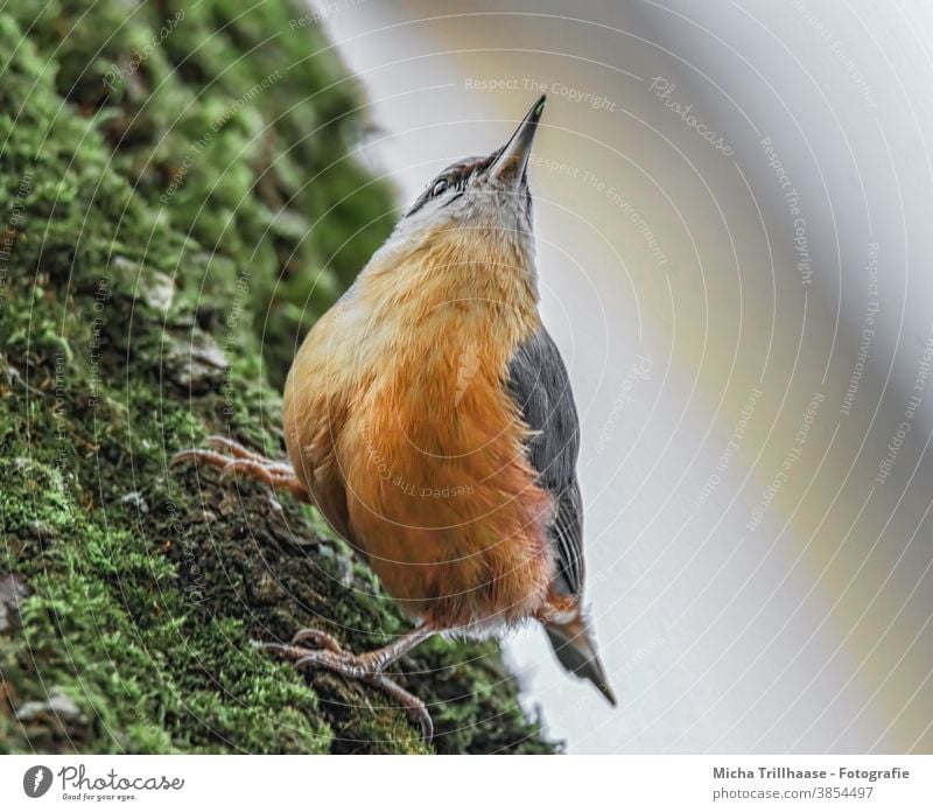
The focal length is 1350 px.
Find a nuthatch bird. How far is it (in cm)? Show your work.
Pixel: (441, 428)
Opposite edges: (427, 736), (446, 172)
Apparent size = sqrt((446 - 427)^2 + (736 - 172)^2) = 564 px
Actual size ≈ 11.0 cm
Depth = focal length * actual size / apparent size = 1350 * 11.0 / 564 = 26.3 cm
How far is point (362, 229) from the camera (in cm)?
29.7
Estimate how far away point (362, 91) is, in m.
0.295
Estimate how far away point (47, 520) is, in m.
0.257
